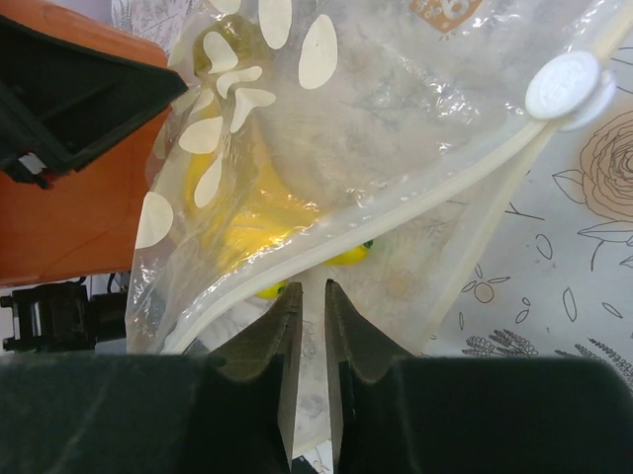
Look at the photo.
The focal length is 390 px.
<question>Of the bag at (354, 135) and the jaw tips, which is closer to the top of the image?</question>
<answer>The bag at (354, 135)</answer>
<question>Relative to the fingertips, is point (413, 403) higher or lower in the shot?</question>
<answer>Lower</answer>
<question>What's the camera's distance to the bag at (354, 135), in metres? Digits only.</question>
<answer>0.233</answer>
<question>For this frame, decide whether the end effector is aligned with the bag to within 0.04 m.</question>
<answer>Yes</answer>
